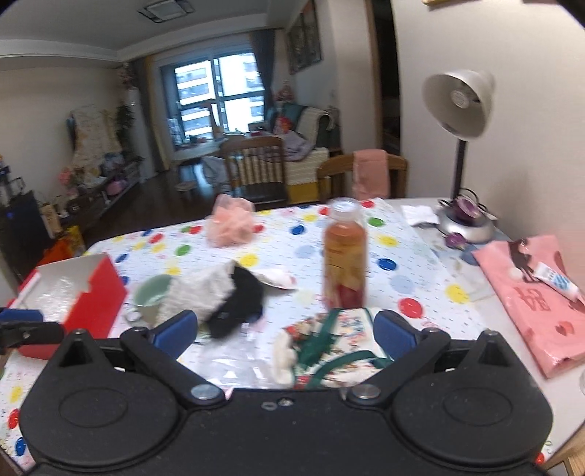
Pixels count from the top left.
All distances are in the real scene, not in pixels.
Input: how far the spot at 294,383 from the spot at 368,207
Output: 55.8 cm
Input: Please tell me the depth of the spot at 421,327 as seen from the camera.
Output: About 37.5 cm.
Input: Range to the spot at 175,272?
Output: The spot at 175,272 sits about 57.6 cm away.
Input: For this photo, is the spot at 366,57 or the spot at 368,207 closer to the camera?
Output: Pretty sure it's the spot at 368,207.
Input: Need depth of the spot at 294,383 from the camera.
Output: Estimated at 30.1 cm.
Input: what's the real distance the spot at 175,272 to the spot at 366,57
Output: approx 213.5 cm
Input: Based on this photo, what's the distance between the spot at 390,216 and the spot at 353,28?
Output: Roughly 188.6 cm.
